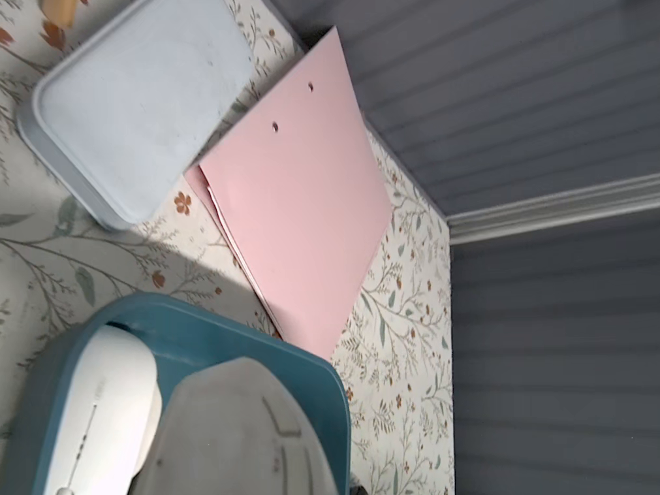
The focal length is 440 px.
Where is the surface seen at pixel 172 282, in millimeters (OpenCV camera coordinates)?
(-112, 23, 294)

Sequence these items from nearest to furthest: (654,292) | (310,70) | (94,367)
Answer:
(94,367), (310,70), (654,292)

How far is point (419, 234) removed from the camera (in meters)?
0.73

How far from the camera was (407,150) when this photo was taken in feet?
2.41

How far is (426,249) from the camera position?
745 mm

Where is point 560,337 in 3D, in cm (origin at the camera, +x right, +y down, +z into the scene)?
(35.6, 14.1, 79.0)

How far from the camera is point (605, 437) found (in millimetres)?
718

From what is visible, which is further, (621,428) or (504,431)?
(504,431)

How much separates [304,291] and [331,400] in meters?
0.11

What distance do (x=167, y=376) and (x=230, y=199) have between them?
0.14 m

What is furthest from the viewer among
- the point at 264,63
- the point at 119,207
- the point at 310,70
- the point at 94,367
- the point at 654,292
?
the point at 654,292

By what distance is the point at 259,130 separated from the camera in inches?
14.94

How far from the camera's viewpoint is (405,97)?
0.63 meters

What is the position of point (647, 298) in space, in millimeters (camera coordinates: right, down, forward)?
(453, 76, 759)

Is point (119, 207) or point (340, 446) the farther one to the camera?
point (340, 446)

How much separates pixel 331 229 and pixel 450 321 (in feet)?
1.28

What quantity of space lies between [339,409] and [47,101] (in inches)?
10.90

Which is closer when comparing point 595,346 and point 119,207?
point 119,207

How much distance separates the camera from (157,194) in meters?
0.26

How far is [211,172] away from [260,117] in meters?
0.09

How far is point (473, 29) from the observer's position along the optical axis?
0.55 meters

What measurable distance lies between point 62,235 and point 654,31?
0.61 m

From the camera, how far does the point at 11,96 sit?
0.22 metres
